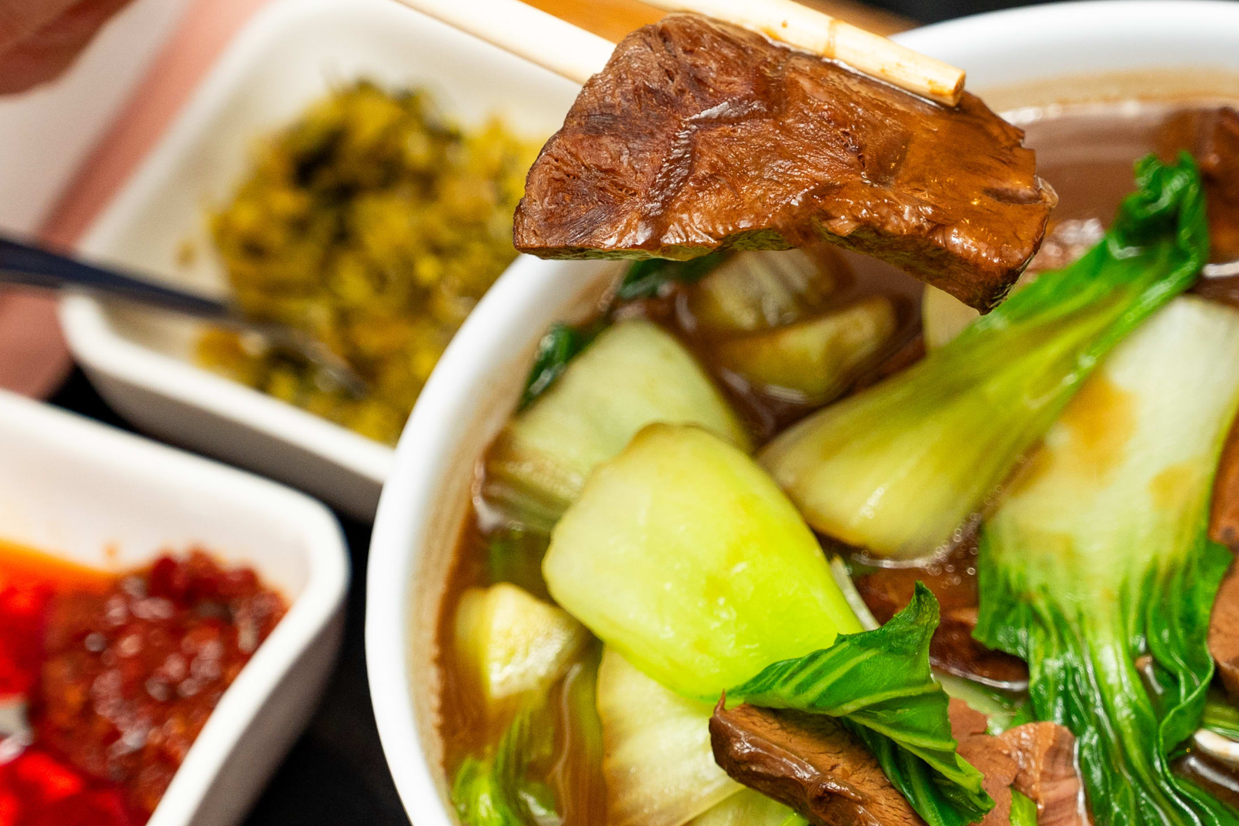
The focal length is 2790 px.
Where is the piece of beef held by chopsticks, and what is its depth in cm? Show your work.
Location: (781, 164)
Edges: (552, 138), (1050, 195)
Size in the image = sqrt((1050 - 552)^2 + (195 - 138)^2) = 501 px
True size: about 5.7 cm
Depth = focal length * true size / size in the image = 2790 * 5.7 / 501 = 31.7 cm
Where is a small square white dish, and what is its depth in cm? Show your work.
Location: (212, 173)
Edges: (156, 433), (389, 4)
Size in the image = sqrt((389 - 156)^2 + (433 - 4)^2) = 488 px
True size: about 8.3 cm
Depth = focal length * true size / size in the image = 2790 * 8.3 / 488 = 47.5 cm
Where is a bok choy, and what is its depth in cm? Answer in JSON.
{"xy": [1146, 649], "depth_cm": 34.7}
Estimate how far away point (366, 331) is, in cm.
46.2
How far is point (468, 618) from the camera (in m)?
0.36
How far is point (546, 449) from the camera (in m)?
0.37
